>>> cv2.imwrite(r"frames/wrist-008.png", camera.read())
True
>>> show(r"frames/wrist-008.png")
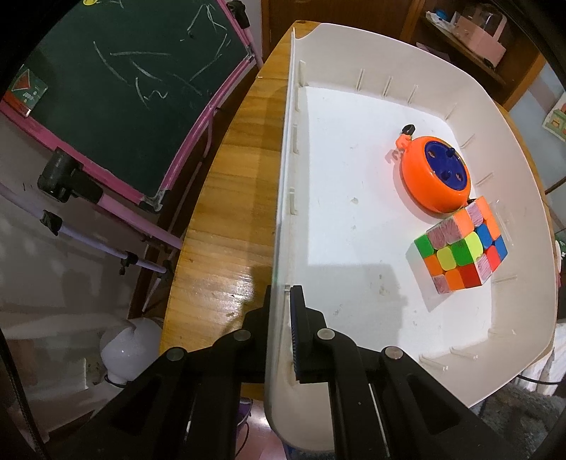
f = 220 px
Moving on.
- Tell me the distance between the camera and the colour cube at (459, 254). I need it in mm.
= 115
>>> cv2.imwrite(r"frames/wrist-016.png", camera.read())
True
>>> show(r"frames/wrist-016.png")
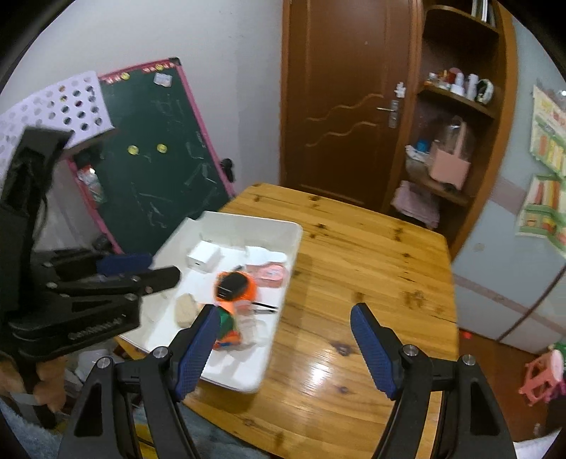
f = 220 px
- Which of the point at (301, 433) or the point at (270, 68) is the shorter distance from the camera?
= point at (301, 433)
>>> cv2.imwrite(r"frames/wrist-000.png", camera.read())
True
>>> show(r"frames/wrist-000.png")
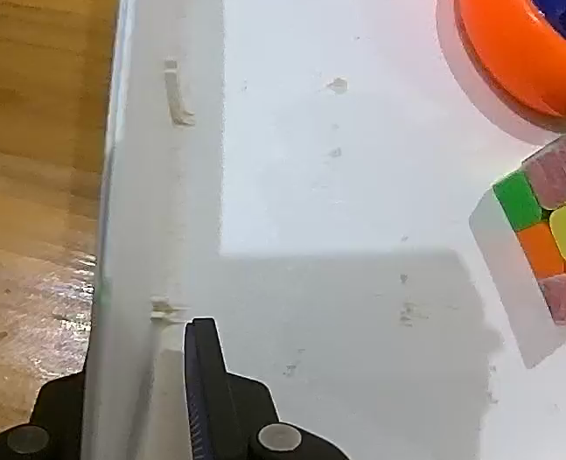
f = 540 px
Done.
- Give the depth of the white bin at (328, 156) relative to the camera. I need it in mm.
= 167
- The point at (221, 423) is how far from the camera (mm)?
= 86
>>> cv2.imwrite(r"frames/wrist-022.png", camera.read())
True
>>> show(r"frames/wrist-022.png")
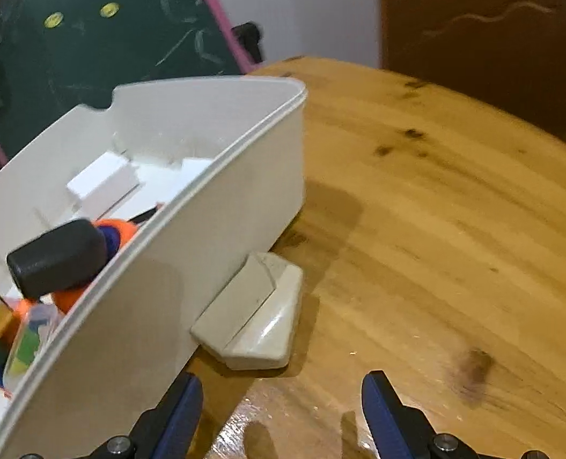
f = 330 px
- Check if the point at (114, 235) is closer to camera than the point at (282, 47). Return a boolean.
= true
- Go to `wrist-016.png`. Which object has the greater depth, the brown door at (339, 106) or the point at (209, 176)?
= brown door at (339, 106)
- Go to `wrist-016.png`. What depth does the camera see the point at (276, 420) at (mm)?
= 238
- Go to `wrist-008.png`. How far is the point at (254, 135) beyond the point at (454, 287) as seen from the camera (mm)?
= 67
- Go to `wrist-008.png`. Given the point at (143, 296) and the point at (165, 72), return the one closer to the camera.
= point at (165, 72)
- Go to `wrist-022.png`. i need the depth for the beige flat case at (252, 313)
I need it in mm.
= 153
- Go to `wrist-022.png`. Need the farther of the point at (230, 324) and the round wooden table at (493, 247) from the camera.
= round wooden table at (493, 247)
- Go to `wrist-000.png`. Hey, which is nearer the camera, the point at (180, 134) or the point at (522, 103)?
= point at (180, 134)
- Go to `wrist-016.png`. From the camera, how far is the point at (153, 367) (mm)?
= 64
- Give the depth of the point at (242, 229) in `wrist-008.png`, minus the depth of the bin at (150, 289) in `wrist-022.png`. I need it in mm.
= 47
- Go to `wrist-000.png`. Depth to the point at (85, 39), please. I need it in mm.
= 166
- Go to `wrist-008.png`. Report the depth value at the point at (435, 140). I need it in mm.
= 154
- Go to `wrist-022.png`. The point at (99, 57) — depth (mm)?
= 469
